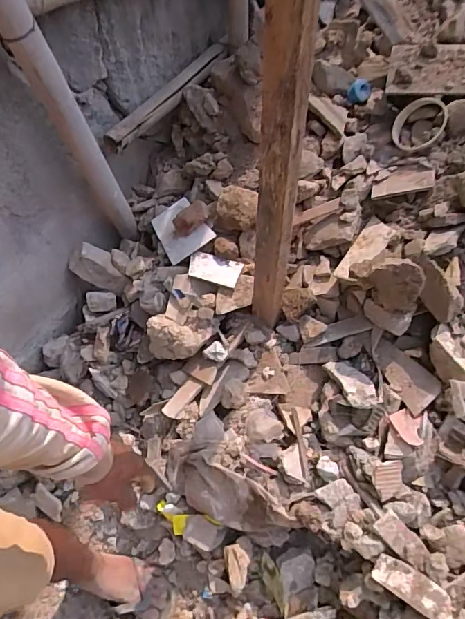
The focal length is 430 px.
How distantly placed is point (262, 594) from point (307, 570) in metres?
0.115

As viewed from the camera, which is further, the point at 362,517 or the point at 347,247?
the point at 347,247

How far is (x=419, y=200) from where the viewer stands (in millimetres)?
957

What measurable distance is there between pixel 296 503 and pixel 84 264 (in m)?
0.761

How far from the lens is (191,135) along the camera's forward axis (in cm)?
129.3

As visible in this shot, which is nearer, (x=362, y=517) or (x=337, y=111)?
(x=362, y=517)

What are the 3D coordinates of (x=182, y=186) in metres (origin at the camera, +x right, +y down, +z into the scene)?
(-0.147, -0.361, 1.277)

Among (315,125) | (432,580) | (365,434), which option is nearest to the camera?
(432,580)

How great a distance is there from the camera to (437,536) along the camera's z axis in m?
0.756

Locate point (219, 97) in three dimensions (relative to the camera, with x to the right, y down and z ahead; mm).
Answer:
(-38, -602, 1230)

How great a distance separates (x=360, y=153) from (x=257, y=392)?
64.6 centimetres

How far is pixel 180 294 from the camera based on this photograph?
101.6 centimetres

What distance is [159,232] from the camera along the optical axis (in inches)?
45.76

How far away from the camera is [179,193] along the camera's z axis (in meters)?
1.276

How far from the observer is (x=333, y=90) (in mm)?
1236

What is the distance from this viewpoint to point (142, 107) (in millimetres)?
1159

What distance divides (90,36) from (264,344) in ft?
2.590

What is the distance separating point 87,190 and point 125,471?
771 mm

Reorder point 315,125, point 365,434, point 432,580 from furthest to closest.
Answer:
point 315,125 > point 365,434 > point 432,580

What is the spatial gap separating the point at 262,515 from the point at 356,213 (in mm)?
686

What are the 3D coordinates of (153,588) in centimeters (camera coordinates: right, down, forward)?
(-18.1, 63.8, 99.3)

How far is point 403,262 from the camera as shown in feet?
2.641
